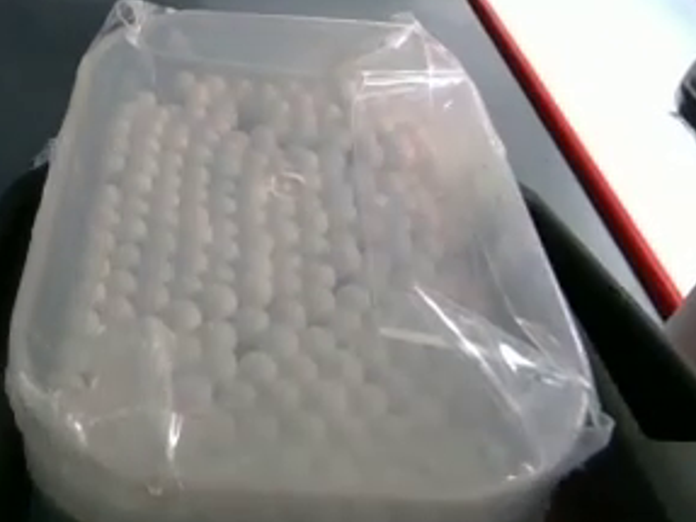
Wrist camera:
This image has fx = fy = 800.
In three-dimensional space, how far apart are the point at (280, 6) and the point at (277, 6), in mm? 1
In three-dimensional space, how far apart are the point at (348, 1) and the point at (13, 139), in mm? 184
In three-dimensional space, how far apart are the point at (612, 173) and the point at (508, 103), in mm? 49
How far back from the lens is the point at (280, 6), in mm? 334
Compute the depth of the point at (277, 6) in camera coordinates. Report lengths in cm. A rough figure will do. 33
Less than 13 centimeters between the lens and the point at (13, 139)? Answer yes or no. No
